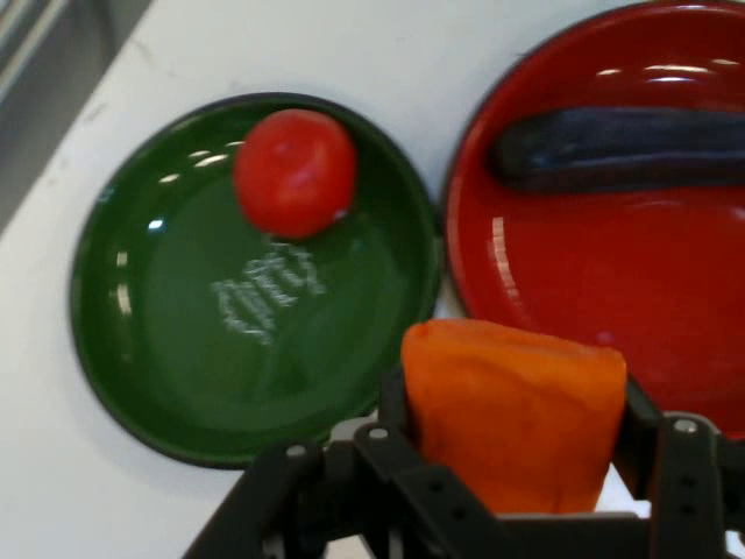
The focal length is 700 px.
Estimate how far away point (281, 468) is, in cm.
12.6
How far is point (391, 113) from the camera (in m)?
0.45
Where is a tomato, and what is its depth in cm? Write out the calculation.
Position in the image: (293, 172)
Opposite edges: (295, 110), (295, 238)
Apparent span = 238 - 110 = 128 px
Real span ~ 7.2 cm
Depth = focal length * real span / apparent span = 700 * 7.2 / 128 = 39.4 cm
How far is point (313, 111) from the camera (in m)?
0.43
